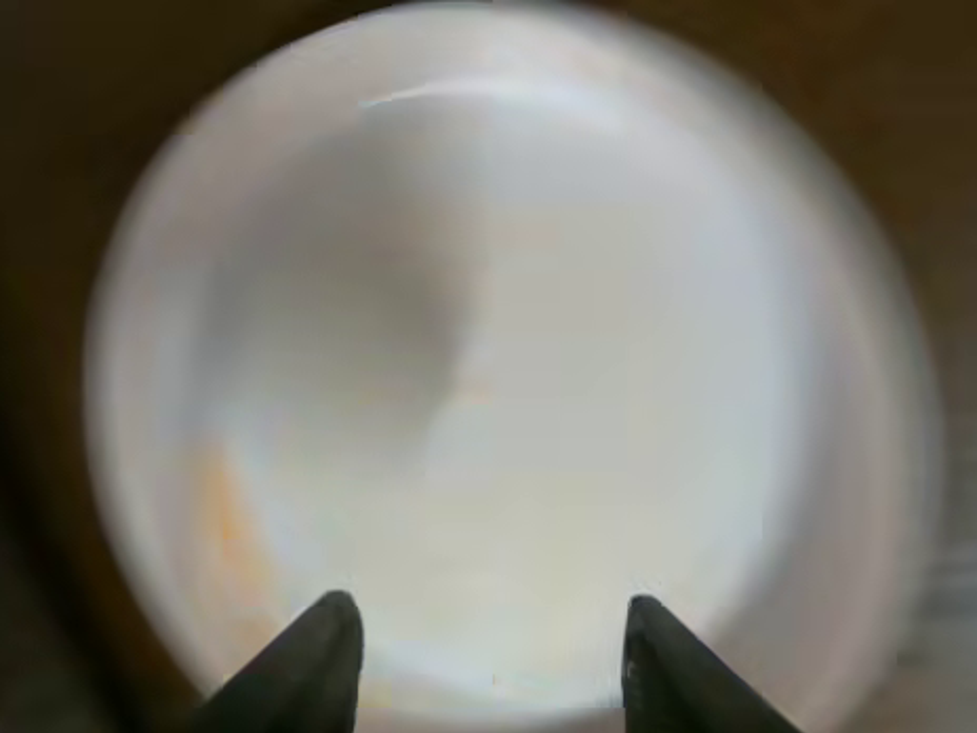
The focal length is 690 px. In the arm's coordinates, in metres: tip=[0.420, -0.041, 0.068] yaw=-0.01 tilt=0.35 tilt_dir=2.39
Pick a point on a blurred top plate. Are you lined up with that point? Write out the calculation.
Blurred top plate: pixel (493, 359)
Spot straight below the gripper: (567, 462)
Offset right in the image ≈ -0.018 m
Offset up in the image ≈ 0.024 m
Image right, in the arm's axes = (cos(yaw), sin(yaw)) = (cos(-0.01), sin(-0.01)) = (1.000, -0.010)
Image up, in the arm's axes = (-sin(yaw), cos(yaw)) = (0.010, 1.000)
Move = offset right * image right + offset up * image up = -0.018 * (1.000, -0.010) + 0.024 * (0.010, 1.000) = (-0.018, 0.024) m
New position = tip + move = (0.420, -0.041) + (-0.018, 0.024) = (0.402, -0.017) m
Distance to move = sqrt((-0.018)^2 + 0.024^2) = 0.030 m
Lined up (within 0.02 m)? 0.030 >= 0.02, so no
